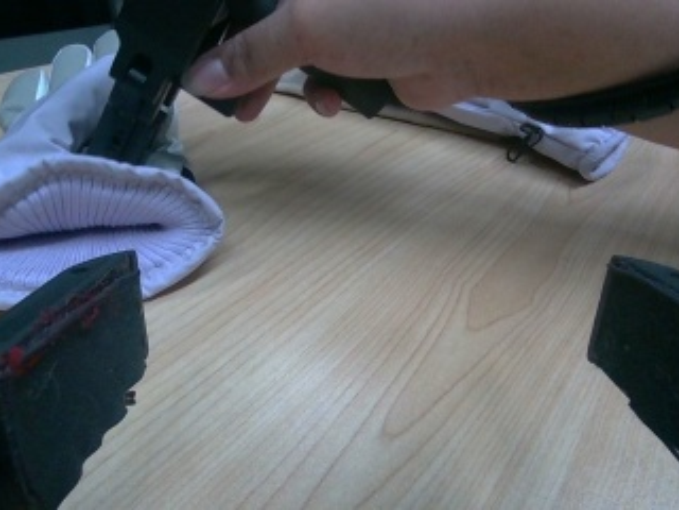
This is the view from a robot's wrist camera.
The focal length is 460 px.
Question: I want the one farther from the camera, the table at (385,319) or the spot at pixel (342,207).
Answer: spot at pixel (342,207)

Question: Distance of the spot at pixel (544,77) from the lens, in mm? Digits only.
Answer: 172

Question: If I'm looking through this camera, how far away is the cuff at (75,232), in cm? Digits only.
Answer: 19.0

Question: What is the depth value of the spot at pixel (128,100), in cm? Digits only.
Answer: 19.2

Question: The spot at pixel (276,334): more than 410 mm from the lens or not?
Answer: No.

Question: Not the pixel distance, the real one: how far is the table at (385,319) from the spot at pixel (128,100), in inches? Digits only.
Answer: 5.6

